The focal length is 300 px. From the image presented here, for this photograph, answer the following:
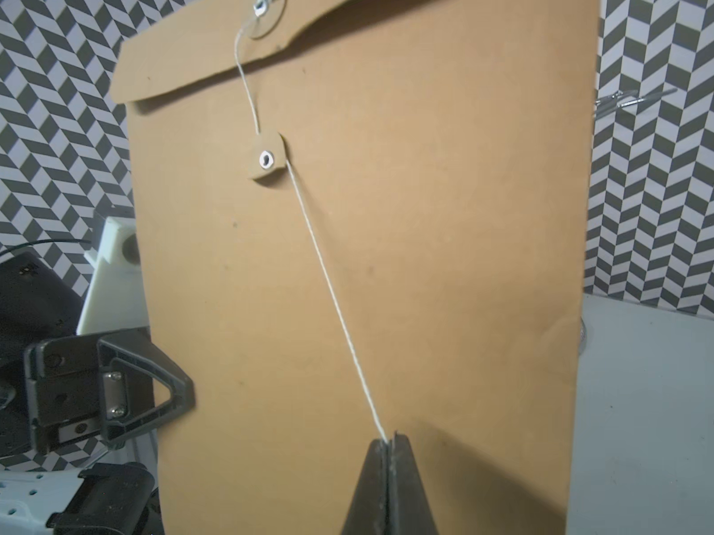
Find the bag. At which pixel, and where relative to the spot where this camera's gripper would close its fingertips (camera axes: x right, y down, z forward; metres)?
(453, 255), offset (0.024, -0.057, 0.001)

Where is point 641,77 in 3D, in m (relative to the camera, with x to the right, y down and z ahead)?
(0.377, -0.235, 0.398)

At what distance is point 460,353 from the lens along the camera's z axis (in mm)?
94

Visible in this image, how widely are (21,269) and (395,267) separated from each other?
0.842 ft

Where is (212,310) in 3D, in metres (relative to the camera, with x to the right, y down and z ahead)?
(-0.079, 0.022, 0.163)

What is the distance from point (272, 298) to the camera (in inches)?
5.44

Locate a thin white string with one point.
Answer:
(336,302)

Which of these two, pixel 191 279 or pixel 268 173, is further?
pixel 191 279

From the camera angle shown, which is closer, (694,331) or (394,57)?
(394,57)

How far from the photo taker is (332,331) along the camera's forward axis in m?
0.121

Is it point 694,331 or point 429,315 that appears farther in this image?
point 694,331

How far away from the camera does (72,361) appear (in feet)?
0.578

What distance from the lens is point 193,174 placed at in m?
0.163

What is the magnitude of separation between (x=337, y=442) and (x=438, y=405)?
0.153 ft

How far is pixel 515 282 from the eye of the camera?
0.086 m

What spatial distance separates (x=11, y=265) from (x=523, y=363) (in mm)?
300

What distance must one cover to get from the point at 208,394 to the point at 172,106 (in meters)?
0.150

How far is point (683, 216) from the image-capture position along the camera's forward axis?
0.423 m

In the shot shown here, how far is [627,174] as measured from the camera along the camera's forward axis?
0.452 meters
